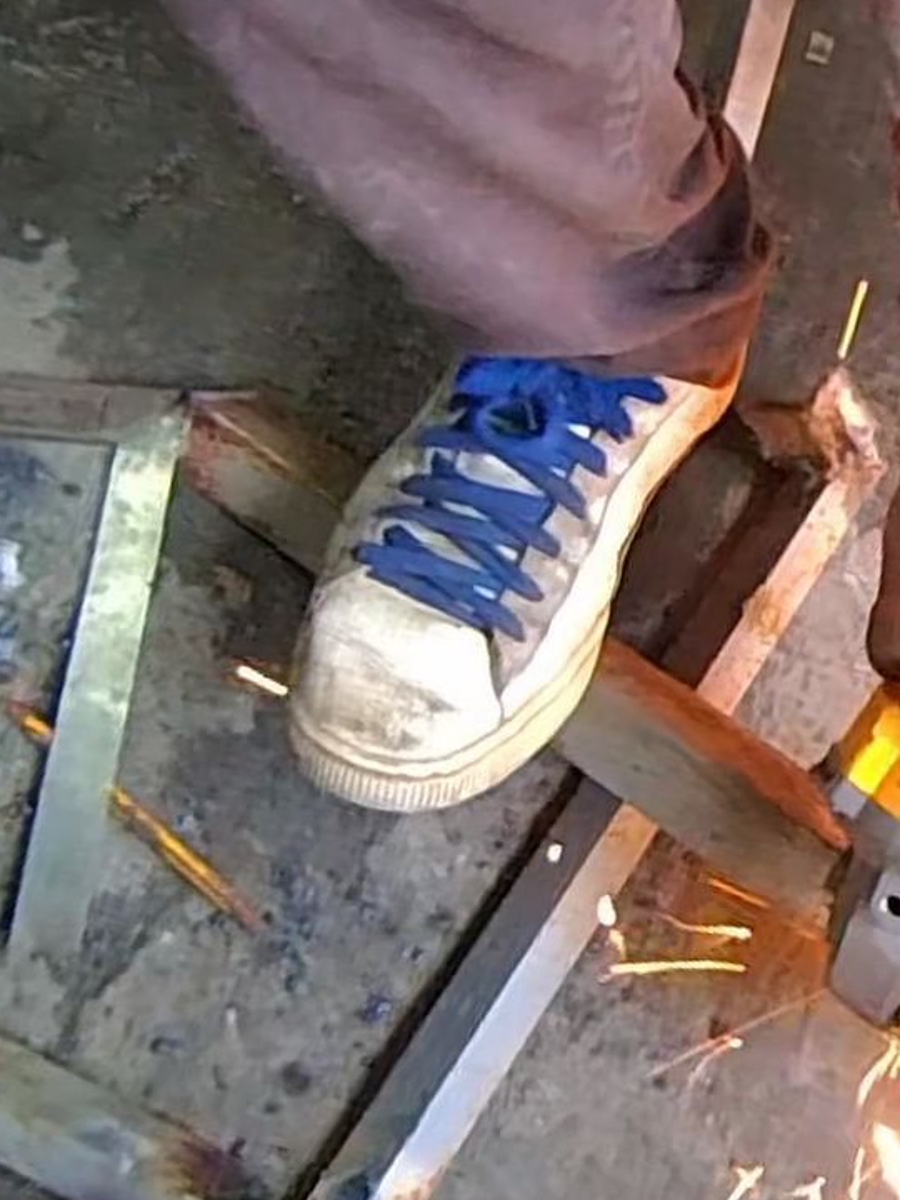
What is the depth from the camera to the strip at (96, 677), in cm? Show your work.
Opposite edges: (153, 412), (43, 957)
Real span parallel to the image plane ~ 22.8 cm
Apparent span = sqrt((153 - 43)**2 + (957 - 412)**2) = 556 px
Focal length ~ 1290 px
Distance = focal length * real span / apparent span = 1290 * 22.8 / 556 = 52.9 cm
